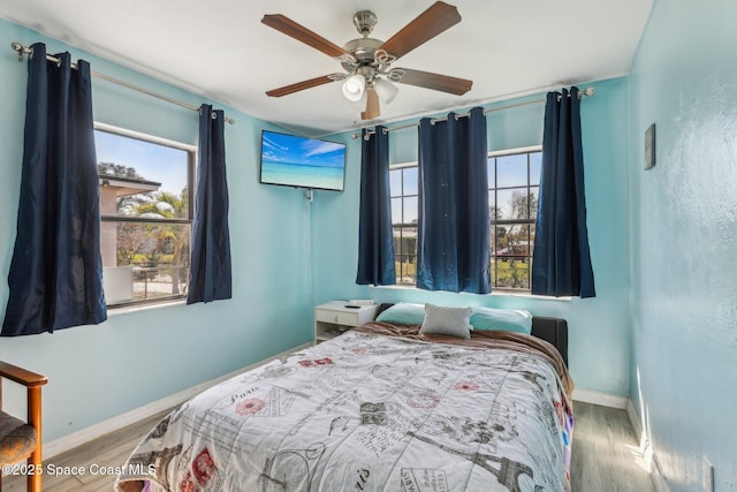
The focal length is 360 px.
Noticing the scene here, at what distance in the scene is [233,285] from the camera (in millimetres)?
3393

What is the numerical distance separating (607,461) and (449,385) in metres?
1.20

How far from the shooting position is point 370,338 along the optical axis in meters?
2.71

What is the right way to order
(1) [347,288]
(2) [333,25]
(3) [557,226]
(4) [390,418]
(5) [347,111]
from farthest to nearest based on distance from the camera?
1. (1) [347,288]
2. (5) [347,111]
3. (3) [557,226]
4. (2) [333,25]
5. (4) [390,418]

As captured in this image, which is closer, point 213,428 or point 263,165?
point 213,428

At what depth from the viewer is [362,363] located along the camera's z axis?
2.15m

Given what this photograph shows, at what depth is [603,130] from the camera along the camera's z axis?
283 centimetres

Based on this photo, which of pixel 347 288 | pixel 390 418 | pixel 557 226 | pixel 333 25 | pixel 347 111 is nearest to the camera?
pixel 390 418

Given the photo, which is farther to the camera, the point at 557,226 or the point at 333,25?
the point at 557,226

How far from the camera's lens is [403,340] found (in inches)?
104

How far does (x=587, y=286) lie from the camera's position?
2.76m

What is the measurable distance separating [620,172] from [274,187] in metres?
3.15

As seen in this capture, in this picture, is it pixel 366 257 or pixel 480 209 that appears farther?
pixel 366 257

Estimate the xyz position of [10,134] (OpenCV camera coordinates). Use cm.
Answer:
(-209, -65, 209)

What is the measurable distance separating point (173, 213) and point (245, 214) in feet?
2.24

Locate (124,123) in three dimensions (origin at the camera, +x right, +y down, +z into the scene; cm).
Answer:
(-176, -88, 259)

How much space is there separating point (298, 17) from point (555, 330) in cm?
285

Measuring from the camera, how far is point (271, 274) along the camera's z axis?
12.5 feet

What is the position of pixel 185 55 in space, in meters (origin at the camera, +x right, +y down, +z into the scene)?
(-1.25, -1.30, 2.44)

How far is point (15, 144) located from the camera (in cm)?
211

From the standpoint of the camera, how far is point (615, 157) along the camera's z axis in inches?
110

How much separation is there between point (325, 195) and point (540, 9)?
2.76m

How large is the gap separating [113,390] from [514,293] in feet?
10.5
